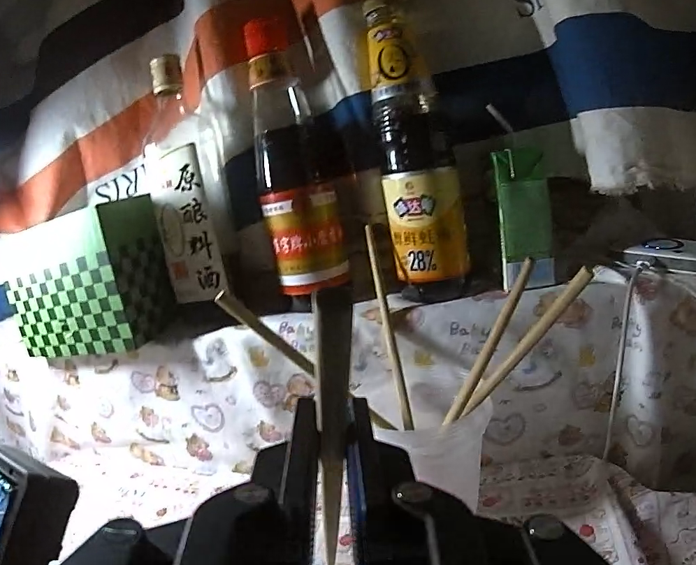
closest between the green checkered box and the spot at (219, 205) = The green checkered box.
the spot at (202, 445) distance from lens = 14.9 in.
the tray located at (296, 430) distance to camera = Can't see any tray.
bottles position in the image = (421, 178)
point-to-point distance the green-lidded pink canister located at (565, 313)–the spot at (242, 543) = No green-lidded pink canister in this image.
